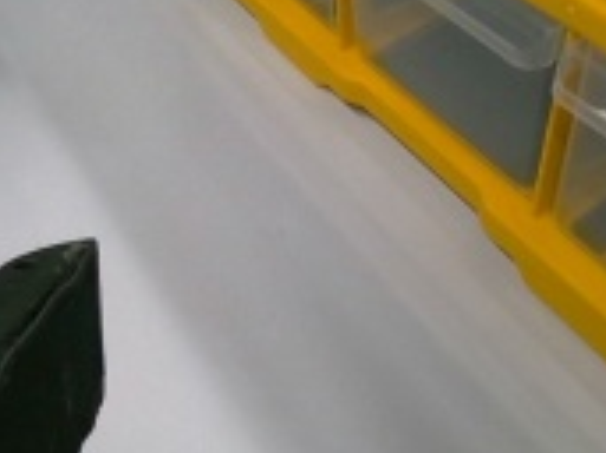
Which has more distance from the camera: pixel 529,199 or pixel 118,1?
A) pixel 529,199 B) pixel 118,1
Answer: B
Let me know the depth of pixel 366,104.
A) 34.1 cm B) 22.9 cm C) 10.4 cm D) 15.5 cm
Answer: A
how far pixel 118,1 from pixel 455,30
A) 50.7 cm B) 23.9 cm
Answer: B
Camera-to-pixel 33,164 range?
A) 23.0 cm B) 56.8 cm C) 36.1 cm
Answer: C
Given 60 cm, is pixel 380,132 nearer the camera than that?
A) No B) Yes
Answer: B
Tell me how far into the scene pixel 455,30 sits, measured from the camera.
A) 18.8 cm B) 27.0 cm
Answer: B
